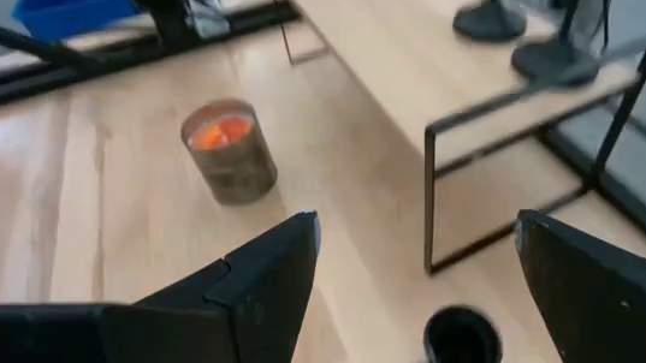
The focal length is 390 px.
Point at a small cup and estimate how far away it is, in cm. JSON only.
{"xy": [221, 134], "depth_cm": 40.8}
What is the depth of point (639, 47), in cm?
28.1
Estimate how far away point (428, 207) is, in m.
0.289
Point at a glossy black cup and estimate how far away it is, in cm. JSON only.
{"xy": [462, 341], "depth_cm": 17.6}
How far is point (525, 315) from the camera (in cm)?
33.4
